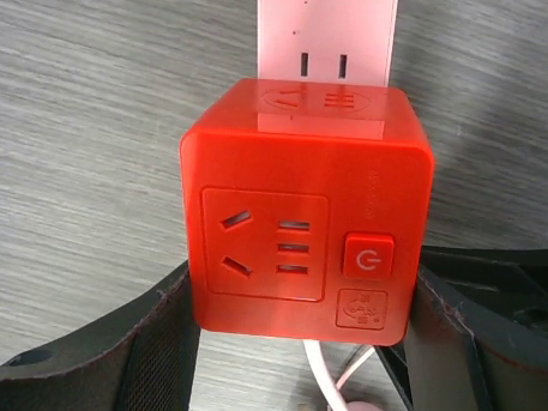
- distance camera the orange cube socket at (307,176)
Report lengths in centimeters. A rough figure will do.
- 11 centimeters.
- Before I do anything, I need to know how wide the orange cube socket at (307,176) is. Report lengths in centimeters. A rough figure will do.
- I'd estimate 6 centimeters.
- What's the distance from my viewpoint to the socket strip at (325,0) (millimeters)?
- Depth: 146 millimeters.
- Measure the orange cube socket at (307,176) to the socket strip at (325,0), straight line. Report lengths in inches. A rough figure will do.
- Just about 3 inches.
